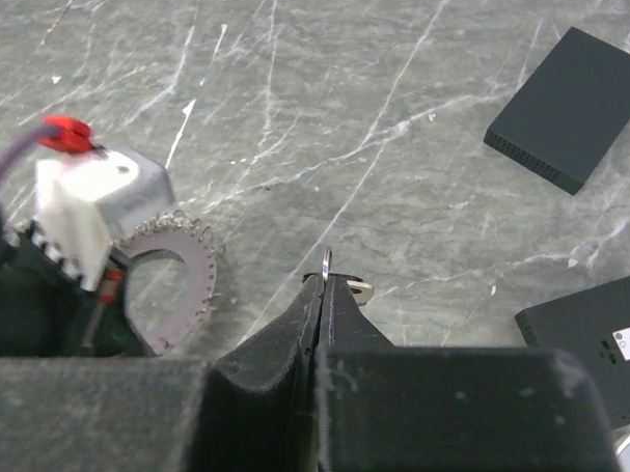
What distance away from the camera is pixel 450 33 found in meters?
0.493

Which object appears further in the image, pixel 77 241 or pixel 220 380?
pixel 77 241

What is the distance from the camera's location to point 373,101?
1.550 ft

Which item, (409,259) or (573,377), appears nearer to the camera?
(573,377)

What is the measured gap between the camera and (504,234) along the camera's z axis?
0.398 metres

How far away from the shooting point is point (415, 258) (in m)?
0.401

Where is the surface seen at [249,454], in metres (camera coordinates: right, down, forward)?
(-0.007, 0.024, 0.049)

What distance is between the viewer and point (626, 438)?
12.19 inches

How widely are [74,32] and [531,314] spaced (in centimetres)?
61.0

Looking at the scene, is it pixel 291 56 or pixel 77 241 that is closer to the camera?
pixel 77 241

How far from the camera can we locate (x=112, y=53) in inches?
21.66

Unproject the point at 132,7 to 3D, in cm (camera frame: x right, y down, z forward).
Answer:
(-22.9, -28.7, 57.6)

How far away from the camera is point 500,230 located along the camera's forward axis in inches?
15.74

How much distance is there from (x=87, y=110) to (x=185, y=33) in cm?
14.5

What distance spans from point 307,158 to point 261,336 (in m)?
0.376

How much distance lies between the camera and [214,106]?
1.635ft

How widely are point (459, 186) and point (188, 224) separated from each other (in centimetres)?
26.4
